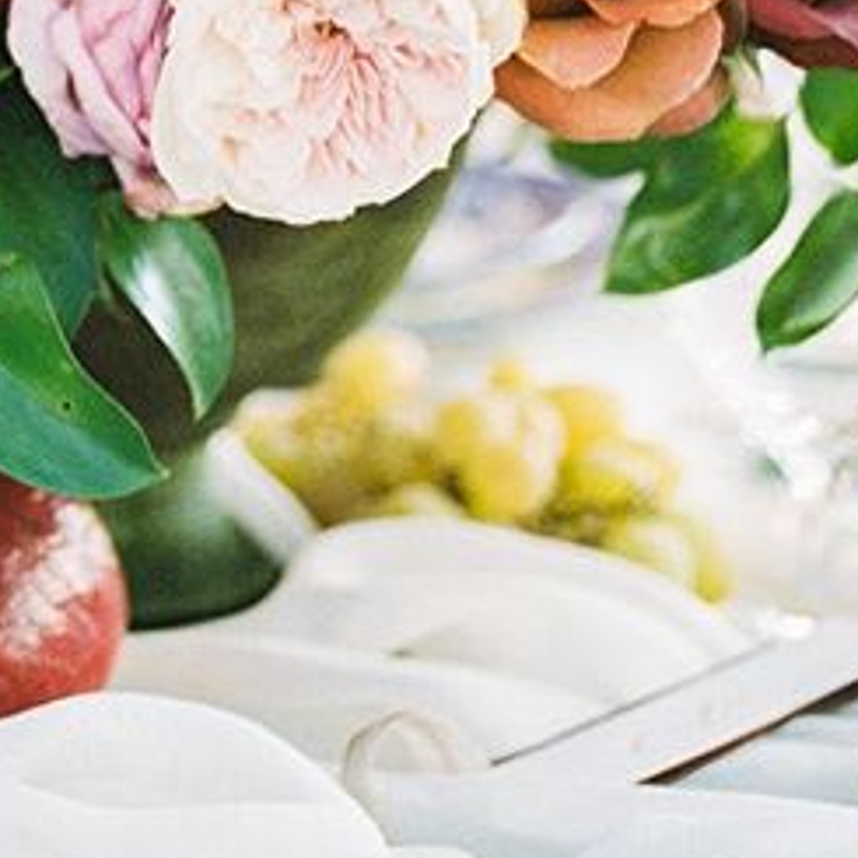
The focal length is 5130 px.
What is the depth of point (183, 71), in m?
1.020
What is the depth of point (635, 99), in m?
1.061
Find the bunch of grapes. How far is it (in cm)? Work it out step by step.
Position in the image: (478, 457)
Edges: (243, 407), (712, 537)
Size in the image = √((712 - 243)² + (537 - 407)²) = 487 px
Real size ≈ 12.0 cm
Depth = focal length · real size / size in the image = 5130 · 12.0 / 487 = 126.4 cm
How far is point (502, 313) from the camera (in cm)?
142.1
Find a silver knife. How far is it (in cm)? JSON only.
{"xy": [723, 705], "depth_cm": 111.3}
